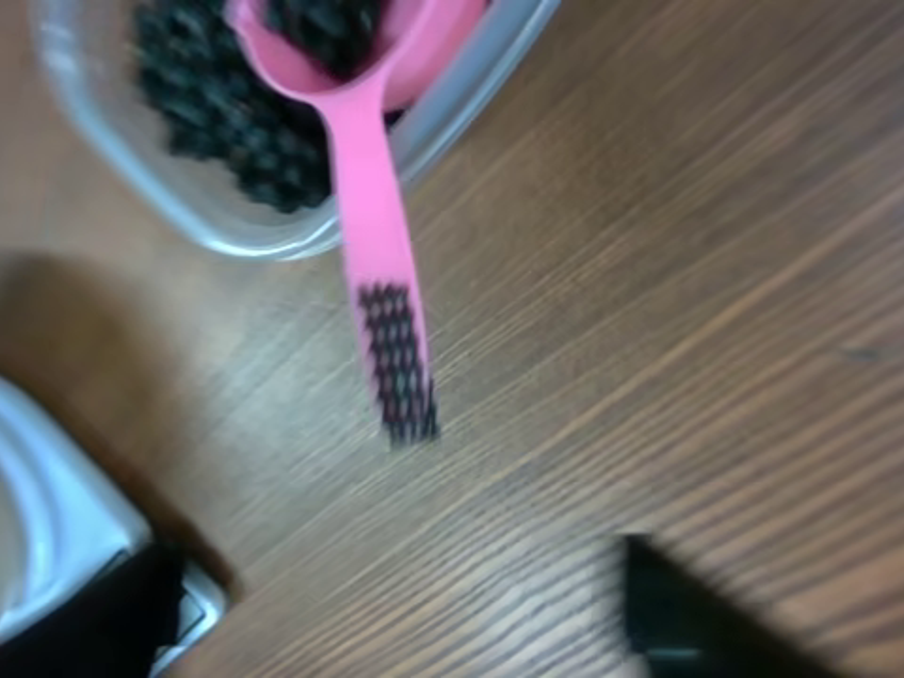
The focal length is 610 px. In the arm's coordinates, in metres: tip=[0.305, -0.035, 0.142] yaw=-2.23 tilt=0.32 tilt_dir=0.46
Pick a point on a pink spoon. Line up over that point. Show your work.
Pink spoon: pixel (392, 85)
Going straight down, the gripper lands at: (522, 320)
Offset right in the image ≈ -0.027 m
Offset up in the image ≈ 0.078 m
Image right, in the arm's axes = (cos(yaw), sin(yaw)) = (cos(-2.23), sin(-2.23)) = (-0.612, -0.790)
Image up, in the arm's axes = (-sin(yaw), cos(yaw)) = (0.790, -0.612)
Move = offset right × image right + offset up × image up = -0.027 × (-0.612, -0.790) + 0.078 × (0.790, -0.612) = (0.078, -0.026) m
Target = tip + move = (0.305, -0.035) + (0.078, -0.026) = (0.383, -0.061) m
Distance to move = √(0.078² + (-0.026)²) = 0.082 m
Already lined up (within 0.02 m)? 0.082 ≥ 0.02, so no
